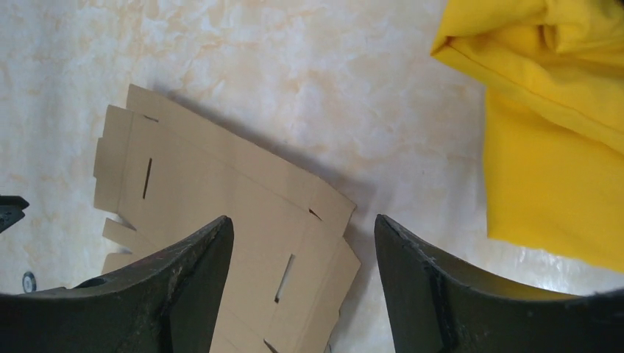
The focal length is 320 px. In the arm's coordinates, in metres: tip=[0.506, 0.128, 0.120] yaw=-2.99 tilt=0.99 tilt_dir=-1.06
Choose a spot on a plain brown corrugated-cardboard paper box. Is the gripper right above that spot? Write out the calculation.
Plain brown corrugated-cardboard paper box: at (182, 174)
Spot straight below the gripper: (355, 212)
Offset right in the image: about -0.193 m
Offset up in the image: about 0.029 m
Image right, in the arm's axes = (cos(yaw), sin(yaw)) = (cos(-2.99), sin(-2.99)) = (-0.989, -0.151)
Image up, in the arm's axes = (-sin(yaw), cos(yaw)) = (0.151, -0.989)
Move = offset right * image right + offset up * image up = -0.193 * (-0.989, -0.151) + 0.029 * (0.151, -0.989) = (0.195, 0.000) m
Target = tip + move = (0.506, 0.128) + (0.195, 0.000) = (0.701, 0.128) m
Length of the move = sqrt(0.195^2 + 0.000^2) = 0.195 m
Lined up (within 0.02 m)? 0.195 >= 0.02, so no
